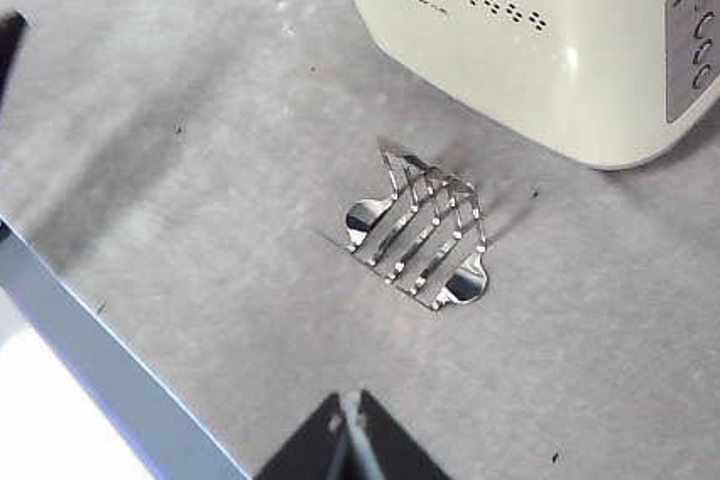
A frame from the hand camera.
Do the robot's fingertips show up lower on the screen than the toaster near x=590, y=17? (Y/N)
Y
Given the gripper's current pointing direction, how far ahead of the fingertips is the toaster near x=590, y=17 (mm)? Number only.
250
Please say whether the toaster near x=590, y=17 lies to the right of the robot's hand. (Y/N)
Y
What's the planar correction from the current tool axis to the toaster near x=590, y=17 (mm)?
right 106, up 51
